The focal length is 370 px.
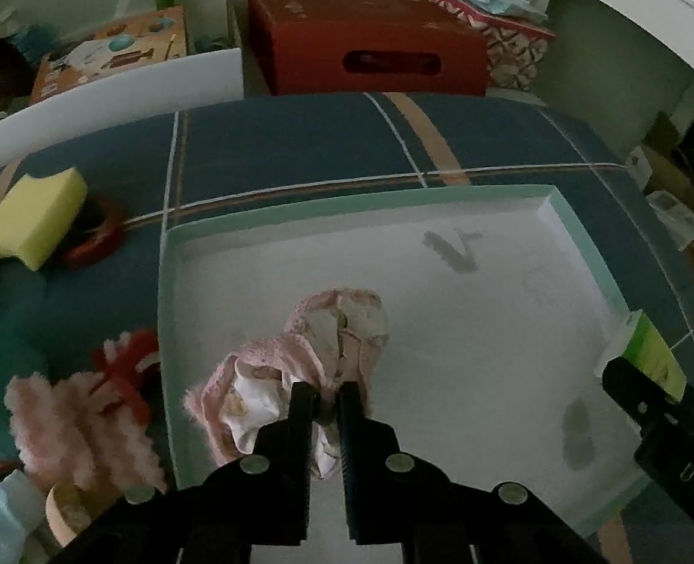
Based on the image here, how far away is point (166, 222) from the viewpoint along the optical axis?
23.8cm

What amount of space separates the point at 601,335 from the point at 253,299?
0.25m

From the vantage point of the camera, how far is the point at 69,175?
7.69 inches

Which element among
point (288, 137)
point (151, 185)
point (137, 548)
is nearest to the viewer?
point (137, 548)

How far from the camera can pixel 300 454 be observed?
3.22 inches

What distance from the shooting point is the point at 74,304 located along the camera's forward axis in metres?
0.20

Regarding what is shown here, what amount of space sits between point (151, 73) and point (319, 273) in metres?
0.30

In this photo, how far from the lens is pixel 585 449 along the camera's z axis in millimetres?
184

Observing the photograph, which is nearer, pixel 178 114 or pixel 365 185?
pixel 365 185

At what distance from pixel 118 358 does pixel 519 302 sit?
0.25 metres

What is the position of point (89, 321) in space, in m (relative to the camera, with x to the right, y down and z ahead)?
(-0.162, 0.023, 0.191)

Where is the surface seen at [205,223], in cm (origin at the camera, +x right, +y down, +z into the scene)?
(-8.1, -3.5, 20.0)

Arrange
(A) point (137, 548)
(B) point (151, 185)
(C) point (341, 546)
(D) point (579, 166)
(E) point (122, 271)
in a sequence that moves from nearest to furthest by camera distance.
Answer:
(A) point (137, 548) < (C) point (341, 546) < (E) point (122, 271) < (B) point (151, 185) < (D) point (579, 166)

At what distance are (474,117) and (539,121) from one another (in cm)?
10.3

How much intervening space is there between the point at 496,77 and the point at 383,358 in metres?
0.62

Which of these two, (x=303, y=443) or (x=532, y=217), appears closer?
(x=303, y=443)

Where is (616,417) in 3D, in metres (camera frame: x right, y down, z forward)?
(0.194, 0.092, 0.197)

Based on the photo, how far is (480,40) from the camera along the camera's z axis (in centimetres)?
44.8

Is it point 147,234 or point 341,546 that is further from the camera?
point 147,234

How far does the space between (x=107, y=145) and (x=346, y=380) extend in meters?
0.32

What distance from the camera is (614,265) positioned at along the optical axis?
0.27m

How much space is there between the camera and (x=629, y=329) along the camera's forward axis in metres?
0.15

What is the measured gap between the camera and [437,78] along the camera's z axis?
47.0 centimetres
